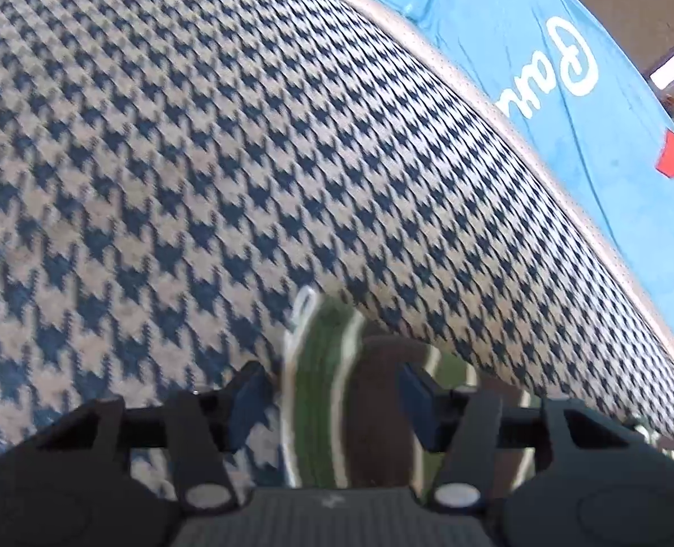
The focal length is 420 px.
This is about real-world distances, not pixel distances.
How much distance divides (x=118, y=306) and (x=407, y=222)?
19.5 centimetres

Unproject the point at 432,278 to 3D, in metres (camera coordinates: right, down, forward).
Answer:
(0.064, 0.004, 0.277)

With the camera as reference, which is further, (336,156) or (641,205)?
(641,205)

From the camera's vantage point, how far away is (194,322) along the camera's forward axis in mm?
184

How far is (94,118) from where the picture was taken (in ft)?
0.656

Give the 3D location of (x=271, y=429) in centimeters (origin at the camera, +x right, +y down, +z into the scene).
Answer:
(-2.9, 6.9, 17.7)

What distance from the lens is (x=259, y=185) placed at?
23.9cm

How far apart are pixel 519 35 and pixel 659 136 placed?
204 millimetres

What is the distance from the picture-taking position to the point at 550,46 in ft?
1.205

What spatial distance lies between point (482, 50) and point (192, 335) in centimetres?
41.1

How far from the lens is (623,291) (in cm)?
44.4

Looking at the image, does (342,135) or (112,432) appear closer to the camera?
(112,432)

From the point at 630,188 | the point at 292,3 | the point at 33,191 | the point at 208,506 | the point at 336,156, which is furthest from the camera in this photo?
the point at 630,188

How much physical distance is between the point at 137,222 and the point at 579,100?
0.448m

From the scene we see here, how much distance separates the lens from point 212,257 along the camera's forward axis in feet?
0.669

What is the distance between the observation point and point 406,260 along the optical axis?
27.2cm

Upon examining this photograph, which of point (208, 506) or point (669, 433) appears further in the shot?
point (669, 433)

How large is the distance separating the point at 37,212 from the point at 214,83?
0.493ft

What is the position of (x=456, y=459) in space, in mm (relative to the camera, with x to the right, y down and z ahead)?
(22, 34, 69)

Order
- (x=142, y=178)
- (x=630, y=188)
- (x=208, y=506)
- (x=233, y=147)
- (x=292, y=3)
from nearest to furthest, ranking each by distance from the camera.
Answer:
(x=208, y=506) < (x=142, y=178) < (x=233, y=147) < (x=292, y=3) < (x=630, y=188)

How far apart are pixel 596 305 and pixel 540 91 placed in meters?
0.240

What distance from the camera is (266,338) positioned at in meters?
0.199

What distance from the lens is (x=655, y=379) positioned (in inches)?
16.08
